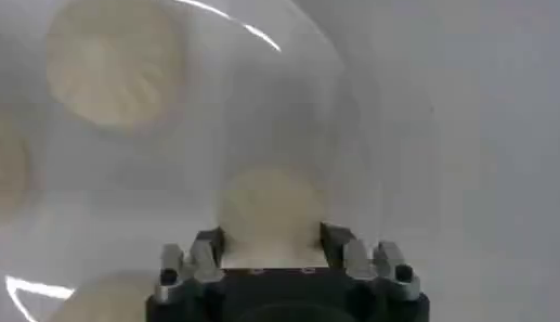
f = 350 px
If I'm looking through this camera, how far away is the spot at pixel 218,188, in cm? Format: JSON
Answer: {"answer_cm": 22.9}
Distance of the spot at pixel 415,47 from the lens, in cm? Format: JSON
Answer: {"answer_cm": 27.3}
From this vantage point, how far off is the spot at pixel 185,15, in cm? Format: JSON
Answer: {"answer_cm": 22.0}
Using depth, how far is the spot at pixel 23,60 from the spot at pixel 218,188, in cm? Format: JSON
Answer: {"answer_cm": 14.1}
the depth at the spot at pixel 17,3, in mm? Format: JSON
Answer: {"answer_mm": 191}
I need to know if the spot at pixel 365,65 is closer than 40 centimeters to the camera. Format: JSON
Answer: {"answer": true}
